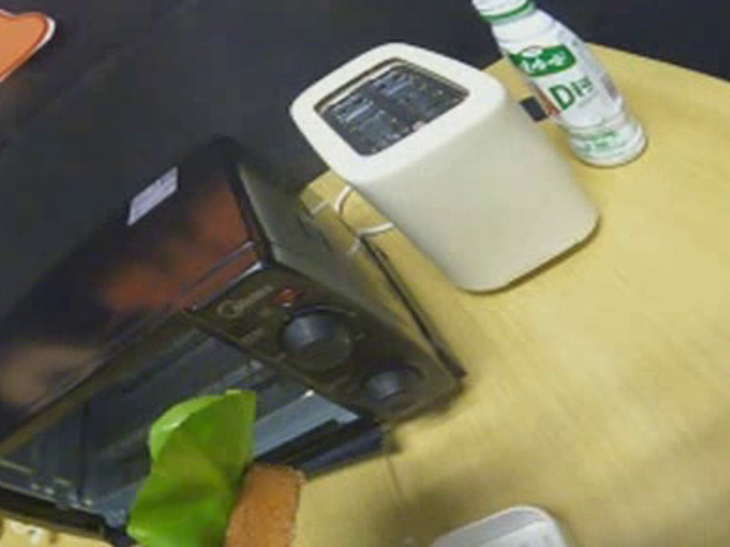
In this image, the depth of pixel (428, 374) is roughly 331 mm.
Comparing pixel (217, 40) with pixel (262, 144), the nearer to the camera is pixel (217, 40).
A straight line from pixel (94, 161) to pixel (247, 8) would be 275 mm long.
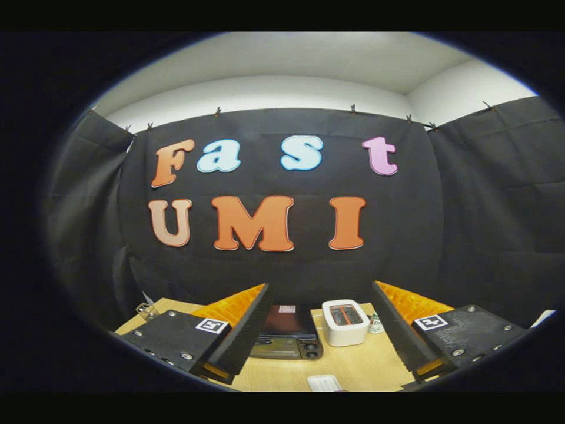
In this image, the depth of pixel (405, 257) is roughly 683 mm.
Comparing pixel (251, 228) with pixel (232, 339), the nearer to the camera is pixel (232, 339).
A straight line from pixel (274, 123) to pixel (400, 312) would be 952 mm long.
